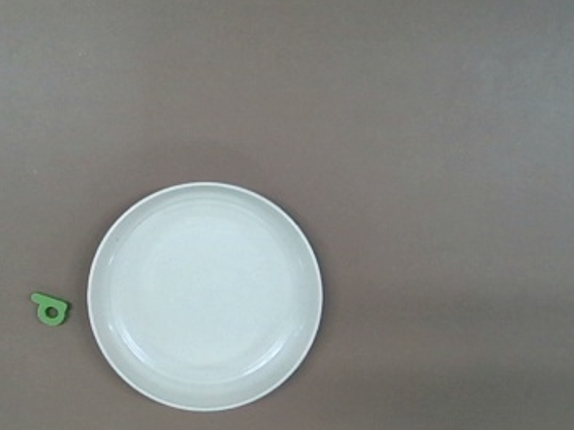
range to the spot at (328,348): 22.5 inches.
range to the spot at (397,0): 21.7 inches.
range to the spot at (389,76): 21.9 inches.
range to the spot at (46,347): 21.4 inches.
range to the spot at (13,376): 21.3 inches.
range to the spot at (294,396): 22.5 inches.
